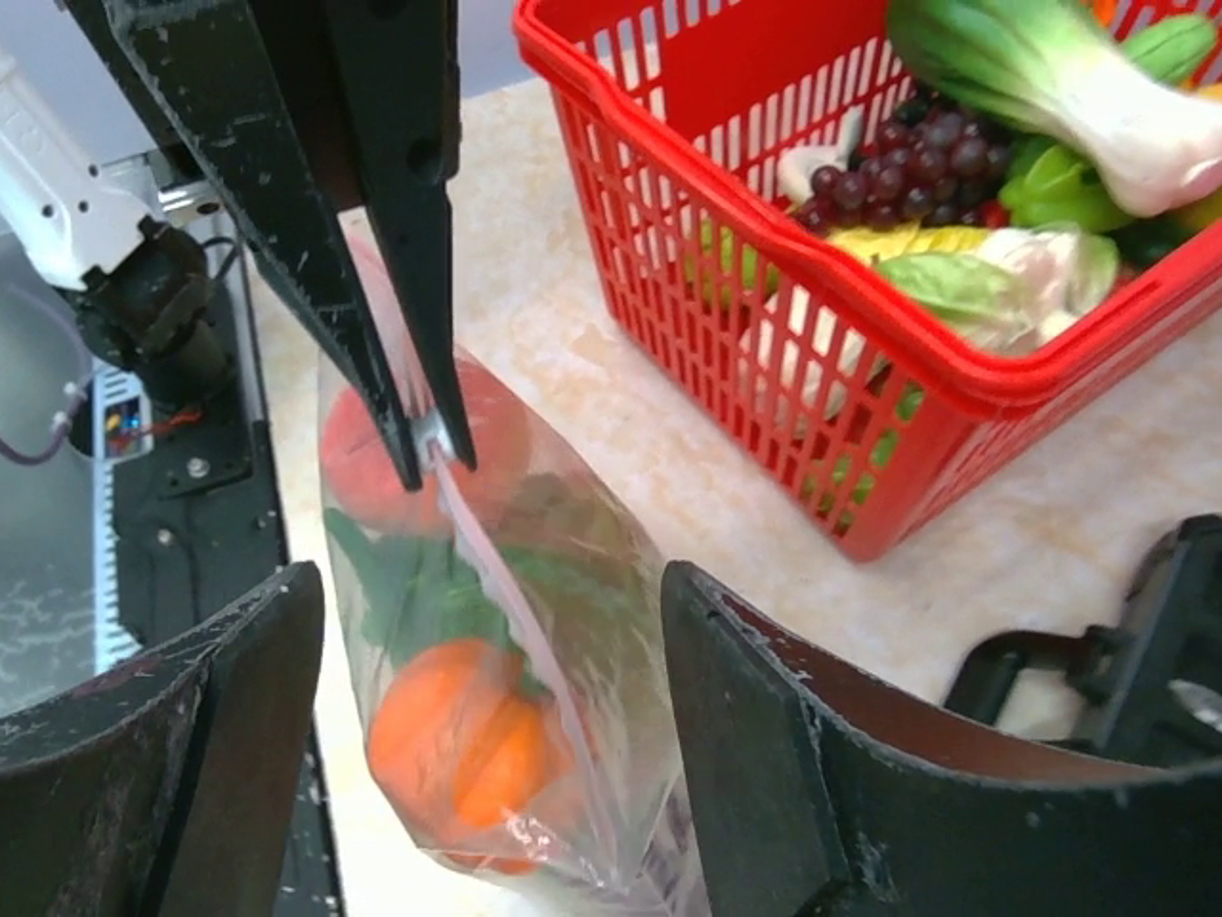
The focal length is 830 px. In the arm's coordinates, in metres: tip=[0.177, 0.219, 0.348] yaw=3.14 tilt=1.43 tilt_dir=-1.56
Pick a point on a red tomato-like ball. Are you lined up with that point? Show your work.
Red tomato-like ball: at (369, 495)
Where the gripper would land if it went straight down: (572, 844)
Error right in the picture ≈ -0.048 m
Error up in the picture ≈ 0.066 m
Picture right, in the arm's axes = (cos(yaw), sin(yaw)) = (cos(3.14), sin(3.14)) = (-1.000, 0.002)
Picture up, in the arm's axes = (-sin(yaw), cos(yaw)) = (-0.002, -1.000)
Move = error right × picture right + error up × picture up = -0.048 × (-1.000, 0.002) + 0.066 × (-0.002, -1.000) = (0.048, -0.066) m
Target = tip + move = (0.177, 0.219) + (0.048, -0.066) = (0.225, 0.153) m
Length of the move = √(0.048² + (-0.066)²) = 0.082 m
Lined up (within 0.02 m)? 0.082 ≥ 0.02, so no
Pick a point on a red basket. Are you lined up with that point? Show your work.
Red basket: at (967, 415)
Where the gripper would land if it went straight down: (572, 844)
Error right in the picture ≈ 0.152 m
Error up in the picture ≈ 0.104 m
Picture right, in the arm's axes = (cos(yaw), sin(yaw)) = (cos(3.14), sin(3.14)) = (-1.000, 0.002)
Picture up, in the arm's axes = (-sin(yaw), cos(yaw)) = (-0.002, -1.000)
Move = error right × picture right + error up × picture up = 0.152 × (-1.000, 0.002) + 0.104 × (-0.002, -1.000) = (-0.152, -0.104) m
Target = tip + move = (0.177, 0.219) + (-0.152, -0.104) = (0.025, 0.115) m
Length of the move = √((-0.152)² + (-0.104)²) = 0.184 m
Lined up (within 0.02 m)? 0.184 ≥ 0.02, so no
